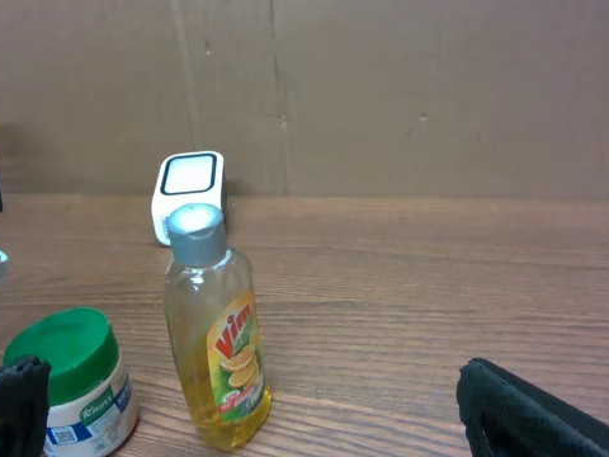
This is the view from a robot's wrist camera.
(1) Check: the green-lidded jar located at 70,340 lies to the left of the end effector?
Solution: yep
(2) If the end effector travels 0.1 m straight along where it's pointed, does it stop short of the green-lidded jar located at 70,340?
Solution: yep
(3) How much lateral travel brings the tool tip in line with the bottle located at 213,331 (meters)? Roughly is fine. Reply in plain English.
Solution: Just about 0.03 m left.
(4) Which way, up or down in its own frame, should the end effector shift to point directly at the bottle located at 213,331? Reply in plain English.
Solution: It's down.
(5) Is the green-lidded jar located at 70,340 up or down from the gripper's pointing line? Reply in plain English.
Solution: You'd move down.
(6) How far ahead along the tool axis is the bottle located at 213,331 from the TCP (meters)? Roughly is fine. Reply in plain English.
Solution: 0.11 m from the fingertips.
